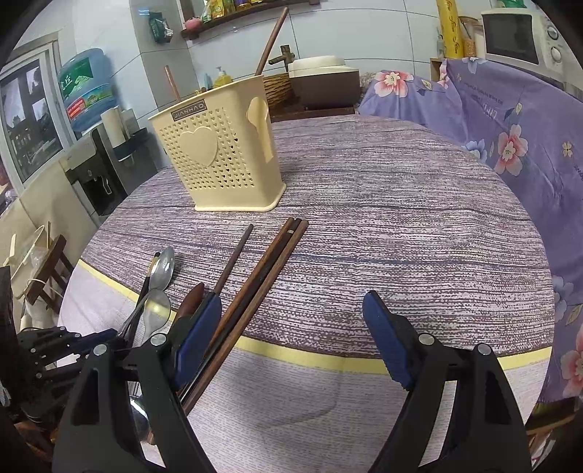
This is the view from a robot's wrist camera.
Check which of the surface at (321,66) and the surface at (464,215) is farther from the camera.
1: the surface at (464,215)
2: the surface at (321,66)
=> 2
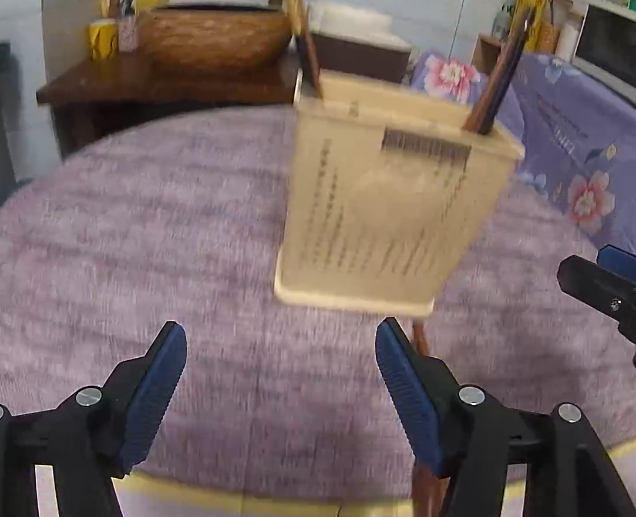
Check which of the surface at (193,287) and the surface at (521,286) is farther from the camera.
1: the surface at (521,286)
2: the surface at (193,287)
=> 1
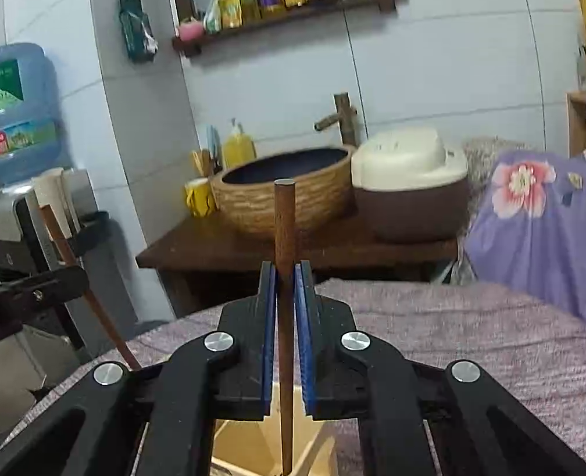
Check which of the surface at (69,128) and the surface at (228,447) is farther from the camera.
1: the surface at (228,447)
2: the surface at (69,128)
=> 2
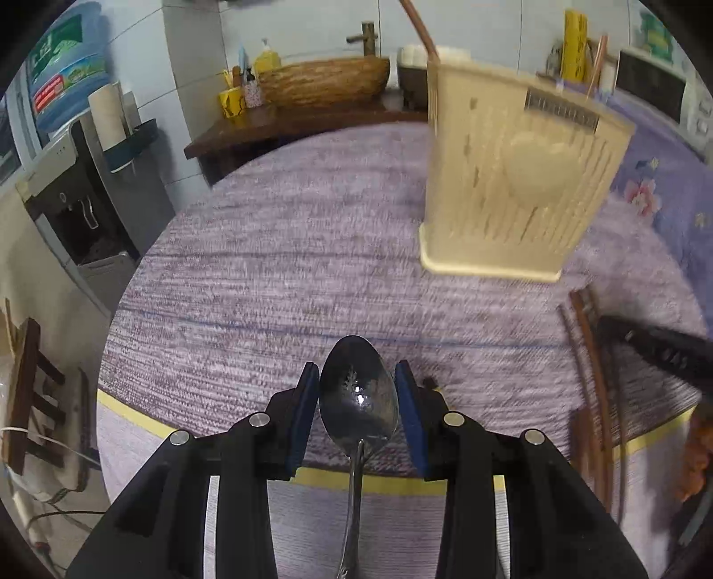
Check which of the surface at (155,251) and the surface at (548,364) is farther from the camera.
1: the surface at (155,251)
2: the surface at (548,364)
=> 1
